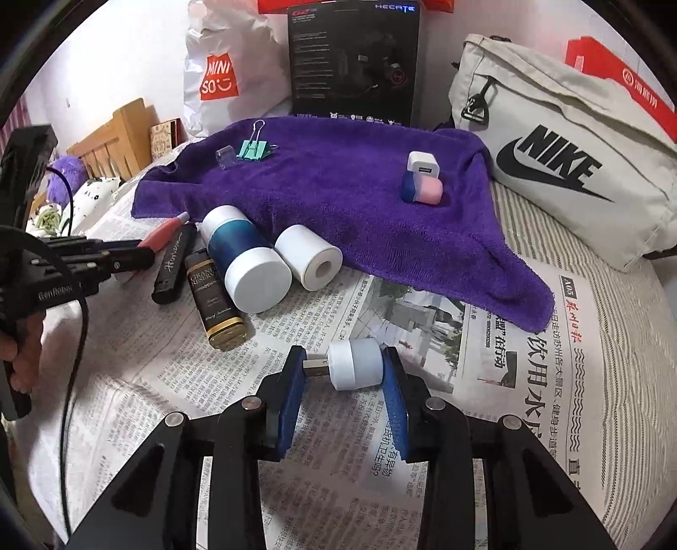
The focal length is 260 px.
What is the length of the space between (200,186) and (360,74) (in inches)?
12.02

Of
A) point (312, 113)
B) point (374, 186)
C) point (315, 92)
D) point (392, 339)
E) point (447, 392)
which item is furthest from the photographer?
point (312, 113)

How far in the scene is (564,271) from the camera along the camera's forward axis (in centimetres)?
15.9

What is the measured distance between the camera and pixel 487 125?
0.734 feet

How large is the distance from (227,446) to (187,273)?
13.5cm

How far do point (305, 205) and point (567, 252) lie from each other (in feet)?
0.811

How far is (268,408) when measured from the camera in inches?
2.91

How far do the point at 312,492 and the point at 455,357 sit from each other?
0.318ft

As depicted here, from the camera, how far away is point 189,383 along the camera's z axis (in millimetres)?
114

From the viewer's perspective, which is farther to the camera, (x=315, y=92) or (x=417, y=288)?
(x=315, y=92)

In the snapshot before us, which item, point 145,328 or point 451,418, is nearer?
point 451,418

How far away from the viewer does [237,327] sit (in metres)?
0.131

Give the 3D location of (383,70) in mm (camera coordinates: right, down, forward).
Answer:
(58, -321, 283)

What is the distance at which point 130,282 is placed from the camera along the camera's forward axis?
6.37 inches

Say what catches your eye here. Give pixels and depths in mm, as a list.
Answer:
- pink tube (163, 233): 182 mm
- dark gold-capped bottle (214, 296): 142 mm
- mint binder clip (253, 149): 275 mm
- black carton (353, 64): 287 mm
- small white USB lamp (353, 366): 107 mm
- white charger (422, 164): 217 mm

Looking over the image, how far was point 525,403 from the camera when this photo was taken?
10.4 cm

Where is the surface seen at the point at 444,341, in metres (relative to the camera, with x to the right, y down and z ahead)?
(0.055, 0.029, 0.134)

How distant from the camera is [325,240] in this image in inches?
6.28
